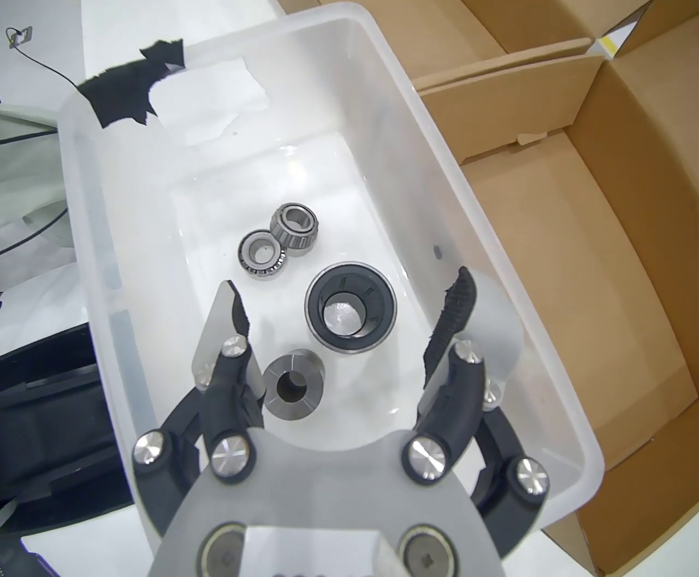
- If I'm looking through this camera, how far away is the plain steel sleeve seen at (x=294, y=392)? [millimeters]
- About 165 mm
- Of the two, the surface at (x=605, y=345) and the surface at (x=159, y=38), which one is farther back?
- The surface at (x=159, y=38)
- quick check: the surface at (x=85, y=288) or the surface at (x=549, y=192) closer to cam?
- The surface at (x=85, y=288)
